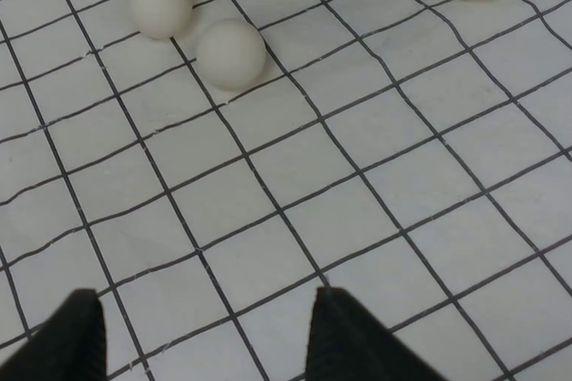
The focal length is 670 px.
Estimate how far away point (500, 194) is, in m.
0.346
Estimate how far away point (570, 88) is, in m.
0.372
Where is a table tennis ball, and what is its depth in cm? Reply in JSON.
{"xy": [233, 52], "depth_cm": 38.1}
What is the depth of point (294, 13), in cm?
42.6
